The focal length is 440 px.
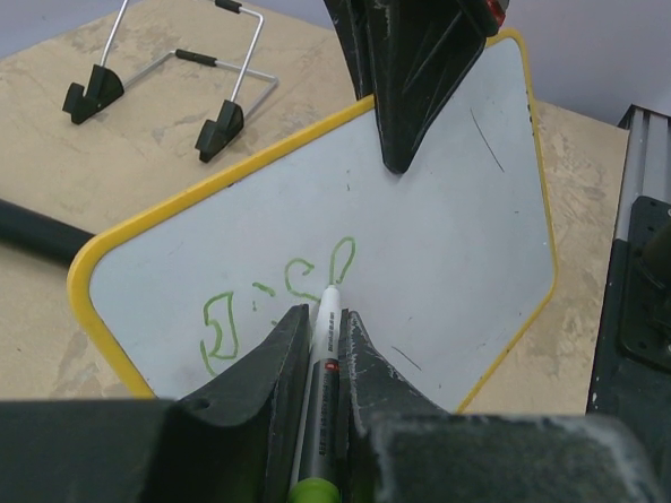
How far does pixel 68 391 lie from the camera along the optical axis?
28.6cm

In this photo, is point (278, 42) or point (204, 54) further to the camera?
point (278, 42)

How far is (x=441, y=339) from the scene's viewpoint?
0.27 metres

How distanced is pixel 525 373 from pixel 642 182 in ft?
0.98

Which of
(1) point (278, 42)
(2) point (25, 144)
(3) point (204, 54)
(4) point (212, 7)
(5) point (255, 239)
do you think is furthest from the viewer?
(4) point (212, 7)

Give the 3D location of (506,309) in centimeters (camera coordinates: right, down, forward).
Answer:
(12.4, 4.2, 31.6)

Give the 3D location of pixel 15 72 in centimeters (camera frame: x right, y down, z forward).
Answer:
(-36.6, -20.5, 51.0)

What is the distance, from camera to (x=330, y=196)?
0.667 feet

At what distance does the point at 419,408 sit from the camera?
7.3cm

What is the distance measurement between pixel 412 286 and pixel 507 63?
0.16 m

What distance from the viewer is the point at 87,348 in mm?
306

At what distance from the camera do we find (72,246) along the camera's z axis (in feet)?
1.06

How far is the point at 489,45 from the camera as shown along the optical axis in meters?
0.26

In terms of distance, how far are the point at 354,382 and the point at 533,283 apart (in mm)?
292

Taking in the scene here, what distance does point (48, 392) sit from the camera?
285mm

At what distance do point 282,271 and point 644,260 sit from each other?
0.34 m

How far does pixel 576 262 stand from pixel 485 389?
0.16 meters

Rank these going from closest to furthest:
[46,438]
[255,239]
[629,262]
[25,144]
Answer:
[46,438] < [255,239] < [629,262] < [25,144]

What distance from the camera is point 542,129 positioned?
522 mm

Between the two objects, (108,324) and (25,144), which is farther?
(25,144)

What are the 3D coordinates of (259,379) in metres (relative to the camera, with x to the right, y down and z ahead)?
(-0.015, 0.025, 0.086)

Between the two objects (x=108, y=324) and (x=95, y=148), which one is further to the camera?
(x=95, y=148)
